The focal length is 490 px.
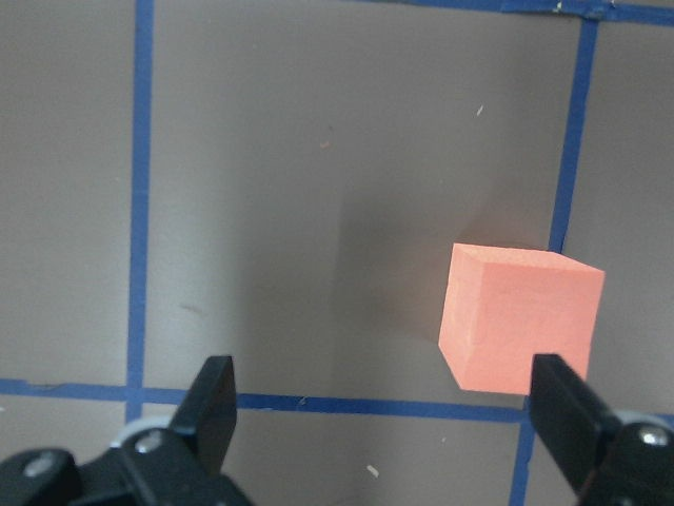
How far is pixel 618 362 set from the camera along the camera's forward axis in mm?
306

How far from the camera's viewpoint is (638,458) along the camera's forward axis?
0.094 metres

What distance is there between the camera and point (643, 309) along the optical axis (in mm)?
302

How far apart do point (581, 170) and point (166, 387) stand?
0.280 metres

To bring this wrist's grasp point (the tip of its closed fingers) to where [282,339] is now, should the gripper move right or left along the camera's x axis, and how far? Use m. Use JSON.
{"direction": "left", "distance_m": 0.049}

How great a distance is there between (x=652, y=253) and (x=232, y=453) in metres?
0.285

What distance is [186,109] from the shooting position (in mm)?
278

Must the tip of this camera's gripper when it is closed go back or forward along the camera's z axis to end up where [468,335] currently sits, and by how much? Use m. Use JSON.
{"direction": "forward", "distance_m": 0.085}

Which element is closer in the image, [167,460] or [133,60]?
[167,460]

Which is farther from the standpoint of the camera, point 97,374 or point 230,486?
point 97,374

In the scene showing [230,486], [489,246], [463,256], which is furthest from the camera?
[489,246]

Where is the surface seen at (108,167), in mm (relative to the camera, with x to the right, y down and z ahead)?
(-135, -48, 281)

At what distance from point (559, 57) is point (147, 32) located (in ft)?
0.757

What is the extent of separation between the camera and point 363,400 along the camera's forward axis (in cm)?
30.5

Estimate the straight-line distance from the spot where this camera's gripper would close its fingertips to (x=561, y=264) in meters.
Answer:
0.135

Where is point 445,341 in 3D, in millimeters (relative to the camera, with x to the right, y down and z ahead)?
(58, 52, 285)

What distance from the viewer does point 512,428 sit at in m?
0.310

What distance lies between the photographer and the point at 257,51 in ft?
0.900

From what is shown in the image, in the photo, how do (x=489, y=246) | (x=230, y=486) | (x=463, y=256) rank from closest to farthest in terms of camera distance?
(x=230, y=486) < (x=463, y=256) < (x=489, y=246)

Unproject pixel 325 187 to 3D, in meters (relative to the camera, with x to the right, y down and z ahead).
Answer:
(-0.011, -0.037, 0.286)

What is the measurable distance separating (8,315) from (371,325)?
216mm

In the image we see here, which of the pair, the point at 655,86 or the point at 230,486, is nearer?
the point at 230,486

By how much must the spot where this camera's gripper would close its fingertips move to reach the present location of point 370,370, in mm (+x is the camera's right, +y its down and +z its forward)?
(4, 34, 143)

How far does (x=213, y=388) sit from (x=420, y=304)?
188mm

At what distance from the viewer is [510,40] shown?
0.908 feet

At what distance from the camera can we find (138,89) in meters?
0.275

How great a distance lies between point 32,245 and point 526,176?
0.291 m
